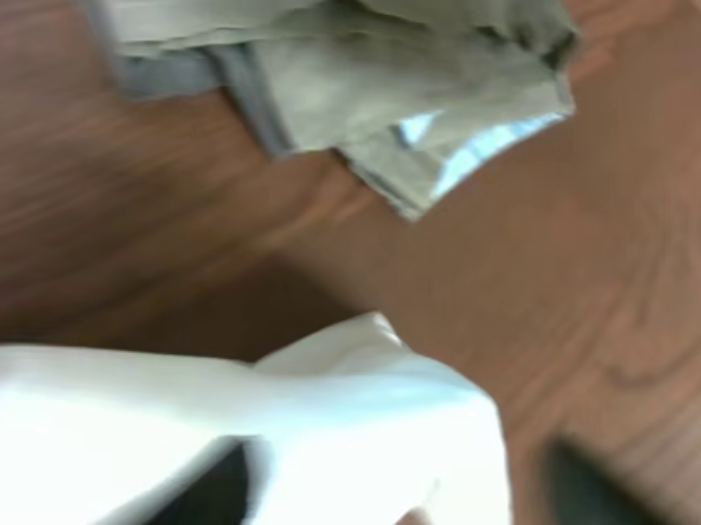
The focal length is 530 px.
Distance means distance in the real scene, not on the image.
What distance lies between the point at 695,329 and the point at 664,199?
110 mm

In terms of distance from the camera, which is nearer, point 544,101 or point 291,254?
point 291,254

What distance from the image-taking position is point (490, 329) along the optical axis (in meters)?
0.33

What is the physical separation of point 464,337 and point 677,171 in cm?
26.8

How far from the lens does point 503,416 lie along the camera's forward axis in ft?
1.01

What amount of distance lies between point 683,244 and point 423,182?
0.24 m

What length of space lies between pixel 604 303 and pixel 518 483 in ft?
0.47

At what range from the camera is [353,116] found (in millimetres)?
288

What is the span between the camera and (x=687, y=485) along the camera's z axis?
324 millimetres

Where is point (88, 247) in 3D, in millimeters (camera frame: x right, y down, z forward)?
(-131, -7, 280)

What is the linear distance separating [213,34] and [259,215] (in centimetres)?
9.6

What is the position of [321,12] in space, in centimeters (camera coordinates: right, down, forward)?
(-1.4, -13.0, 27.9)

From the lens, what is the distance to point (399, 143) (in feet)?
1.03

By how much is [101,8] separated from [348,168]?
0.496 ft

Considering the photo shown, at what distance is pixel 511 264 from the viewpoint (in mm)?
347

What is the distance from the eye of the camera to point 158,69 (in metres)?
0.31

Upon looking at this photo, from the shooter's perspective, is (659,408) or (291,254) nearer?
(291,254)

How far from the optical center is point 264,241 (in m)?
0.31

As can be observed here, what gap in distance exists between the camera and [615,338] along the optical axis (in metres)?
0.35

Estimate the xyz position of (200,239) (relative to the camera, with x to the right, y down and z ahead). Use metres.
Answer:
(-0.080, -0.012, 0.297)

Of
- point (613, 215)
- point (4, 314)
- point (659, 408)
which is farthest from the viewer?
point (613, 215)

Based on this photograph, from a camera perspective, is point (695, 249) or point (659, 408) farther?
point (695, 249)

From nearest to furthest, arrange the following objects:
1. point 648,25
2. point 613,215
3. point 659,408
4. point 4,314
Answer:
point 4,314 → point 659,408 → point 613,215 → point 648,25
